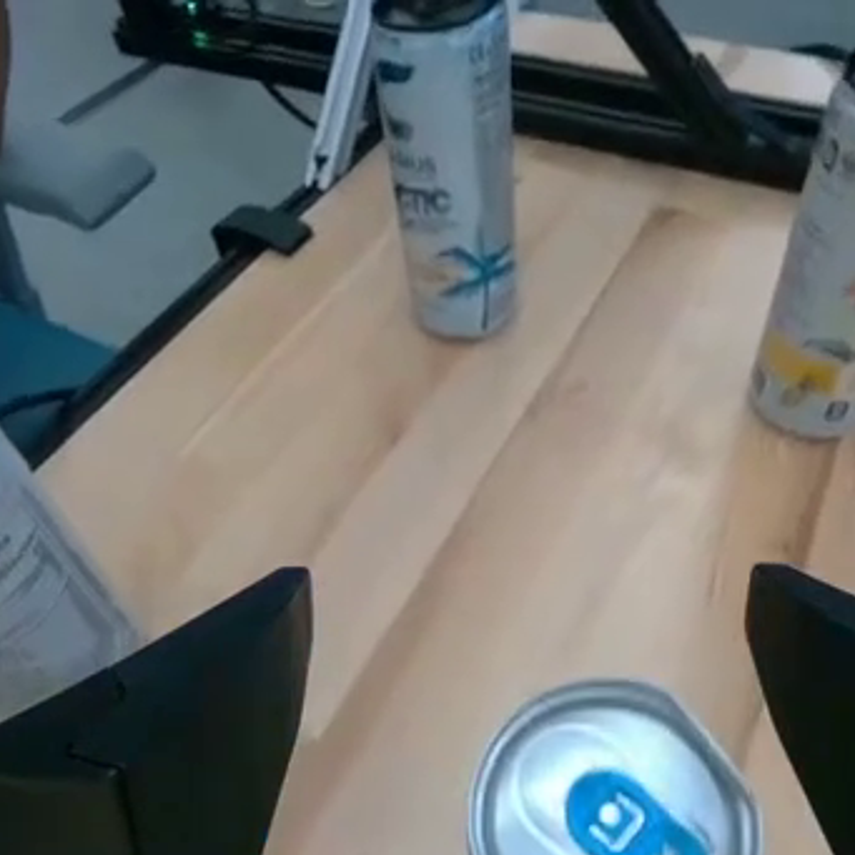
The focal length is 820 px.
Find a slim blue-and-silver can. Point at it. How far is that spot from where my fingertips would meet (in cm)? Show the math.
Where the fingertips would meet: pixel (542, 593), depth ≈ 10.9 cm
Slim blue-and-silver can: pixel (445, 58), depth ≈ 31.6 cm
Ahead = object depth − fingertip depth = 31.6 − 10.9 = 20.7 cm
Right of the fingertips ≈ -1.8 cm
Down from the fingertips ≈ -17.2 cm
Straight-line distance = √(ahead² + right² + down²) = √(20.7² + (-1.8)² + (-17.2)²) = 27.0 cm
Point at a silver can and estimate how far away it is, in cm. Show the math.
Location: (610, 803)
Edge pixels: (472, 791), (748, 791)
Apparent size = 748 − 472 = 276 px
True size ≈ 5.0 cm
Depth = focal length × true size / apparent size = 820 × 5.0 / 276 = 14.9 cm
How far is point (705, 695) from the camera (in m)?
0.30
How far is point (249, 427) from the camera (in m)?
0.39
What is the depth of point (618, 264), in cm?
45.9
